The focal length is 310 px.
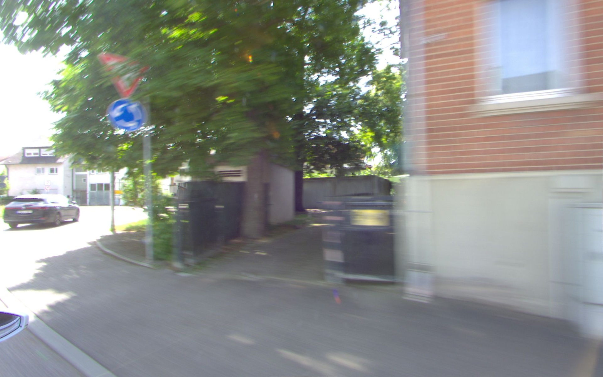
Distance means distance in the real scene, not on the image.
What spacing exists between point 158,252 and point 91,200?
50.9m

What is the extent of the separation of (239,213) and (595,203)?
6.68m

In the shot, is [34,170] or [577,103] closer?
[577,103]

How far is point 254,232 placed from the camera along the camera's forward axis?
7667 mm

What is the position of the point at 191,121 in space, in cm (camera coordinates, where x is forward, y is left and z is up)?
(660, 237, 151)

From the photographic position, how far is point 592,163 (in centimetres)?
343

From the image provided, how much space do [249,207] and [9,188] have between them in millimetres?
48569

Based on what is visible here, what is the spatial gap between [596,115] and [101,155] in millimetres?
11075

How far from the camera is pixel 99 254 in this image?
704cm

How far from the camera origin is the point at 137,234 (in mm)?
9437

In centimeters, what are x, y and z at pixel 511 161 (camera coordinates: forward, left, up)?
(369, -250, 37)

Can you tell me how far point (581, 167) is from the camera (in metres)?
3.45

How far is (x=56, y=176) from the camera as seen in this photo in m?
46.2

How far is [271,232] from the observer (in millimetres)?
8644

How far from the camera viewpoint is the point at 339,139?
17.3m

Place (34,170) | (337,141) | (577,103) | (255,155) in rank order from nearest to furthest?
(577,103) → (255,155) → (337,141) → (34,170)

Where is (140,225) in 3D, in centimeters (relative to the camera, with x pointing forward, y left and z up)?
(1113, 581, -109)

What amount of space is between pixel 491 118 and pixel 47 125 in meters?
8.85

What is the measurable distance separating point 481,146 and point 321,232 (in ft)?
19.5

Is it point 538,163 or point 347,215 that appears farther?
point 347,215

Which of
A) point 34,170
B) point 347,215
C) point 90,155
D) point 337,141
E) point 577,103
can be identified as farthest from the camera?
point 34,170

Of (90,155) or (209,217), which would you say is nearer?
(209,217)

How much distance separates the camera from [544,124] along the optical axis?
3.59 meters
